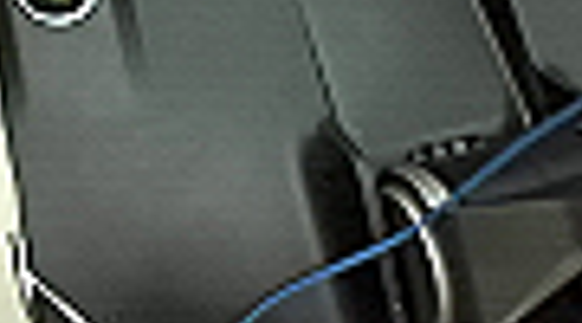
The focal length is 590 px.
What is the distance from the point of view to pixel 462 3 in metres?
0.52

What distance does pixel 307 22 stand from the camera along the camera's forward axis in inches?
19.02

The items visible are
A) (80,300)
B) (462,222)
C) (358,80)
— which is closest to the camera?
(462,222)

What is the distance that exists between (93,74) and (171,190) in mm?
98

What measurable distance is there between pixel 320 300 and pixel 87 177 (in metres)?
0.18

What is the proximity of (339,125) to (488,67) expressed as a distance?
0.17 meters

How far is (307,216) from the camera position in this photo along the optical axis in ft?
1.38

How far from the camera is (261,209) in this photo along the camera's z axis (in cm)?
41.6

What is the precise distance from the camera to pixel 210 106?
0.42 metres

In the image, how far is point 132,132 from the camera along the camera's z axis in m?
0.41

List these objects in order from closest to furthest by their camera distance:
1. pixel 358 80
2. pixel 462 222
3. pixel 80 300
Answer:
pixel 462 222 → pixel 80 300 → pixel 358 80

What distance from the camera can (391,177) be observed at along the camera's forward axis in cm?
37.8

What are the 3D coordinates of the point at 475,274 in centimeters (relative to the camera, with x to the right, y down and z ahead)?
(10.4, 6.4, 33.1)

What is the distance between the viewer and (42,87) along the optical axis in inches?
15.95

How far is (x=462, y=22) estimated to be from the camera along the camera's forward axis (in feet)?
1.70

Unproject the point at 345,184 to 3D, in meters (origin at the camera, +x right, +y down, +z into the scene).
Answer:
(0.040, 0.016, 0.427)

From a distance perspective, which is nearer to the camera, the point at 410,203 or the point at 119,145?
the point at 410,203

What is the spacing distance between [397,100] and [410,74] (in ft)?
0.10

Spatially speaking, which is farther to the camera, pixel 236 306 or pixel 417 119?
pixel 417 119

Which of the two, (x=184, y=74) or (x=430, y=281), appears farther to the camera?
(x=184, y=74)

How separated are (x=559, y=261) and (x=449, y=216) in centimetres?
6.9

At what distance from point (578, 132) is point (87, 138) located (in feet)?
1.06

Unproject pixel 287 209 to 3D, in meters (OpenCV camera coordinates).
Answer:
(-0.002, 0.034, 0.418)
